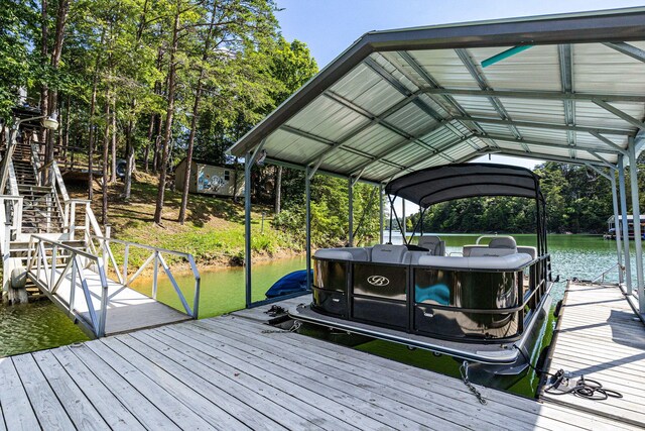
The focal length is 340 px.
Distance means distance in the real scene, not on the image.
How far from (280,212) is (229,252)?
6688 millimetres

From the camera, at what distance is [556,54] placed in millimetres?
3482

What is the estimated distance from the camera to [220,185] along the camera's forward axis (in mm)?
22359

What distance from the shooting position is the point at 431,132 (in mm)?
7227

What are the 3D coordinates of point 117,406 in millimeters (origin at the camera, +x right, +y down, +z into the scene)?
(-1557, 1446, 2547)

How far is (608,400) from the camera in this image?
267cm

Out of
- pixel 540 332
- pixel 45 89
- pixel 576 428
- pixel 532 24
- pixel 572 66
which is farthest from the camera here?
pixel 45 89

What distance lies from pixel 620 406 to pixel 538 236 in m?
2.81

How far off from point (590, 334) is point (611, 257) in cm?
1544

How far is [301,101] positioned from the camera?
4734mm

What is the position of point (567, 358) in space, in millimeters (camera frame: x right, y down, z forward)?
(2636, 1537, 3604)

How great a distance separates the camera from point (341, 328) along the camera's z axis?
389 centimetres

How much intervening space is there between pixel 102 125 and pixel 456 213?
23.2 m

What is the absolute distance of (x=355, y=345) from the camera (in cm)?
423

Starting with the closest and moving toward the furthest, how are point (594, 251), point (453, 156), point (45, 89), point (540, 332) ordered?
1. point (540, 332)
2. point (453, 156)
3. point (45, 89)
4. point (594, 251)

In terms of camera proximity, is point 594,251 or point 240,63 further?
point 594,251

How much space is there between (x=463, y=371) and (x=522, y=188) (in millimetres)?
3886

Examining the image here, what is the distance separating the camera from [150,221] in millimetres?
14031

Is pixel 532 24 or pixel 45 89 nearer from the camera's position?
pixel 532 24

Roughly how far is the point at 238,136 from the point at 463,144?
19820 millimetres

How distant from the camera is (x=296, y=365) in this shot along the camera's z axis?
331 cm

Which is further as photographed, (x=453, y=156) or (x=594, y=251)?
(x=594, y=251)

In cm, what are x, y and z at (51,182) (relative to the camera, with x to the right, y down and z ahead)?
(-929, -114, 1152)
